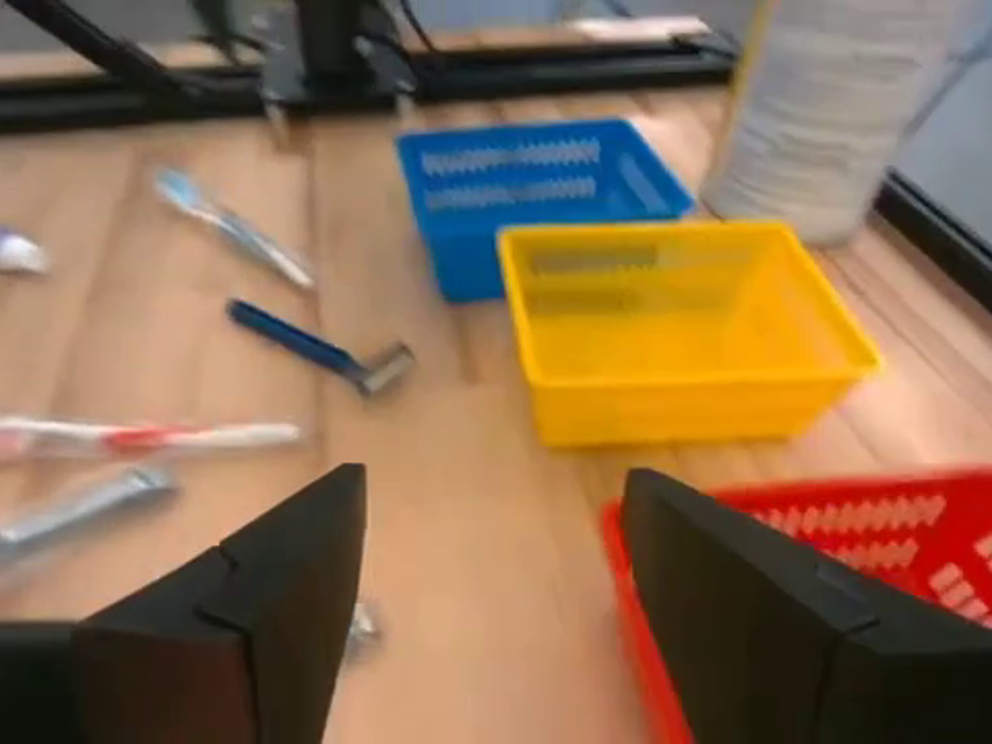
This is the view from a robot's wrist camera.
- the red basket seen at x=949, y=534 forward offset from fingertips along the tool axis (metres): 0.118
- the red basket vertical misalignment, end effector frame (metres; use signs: + is down): +0.087
- the red basket offset left or right of the gripper (metres; count right as positive): +0.180
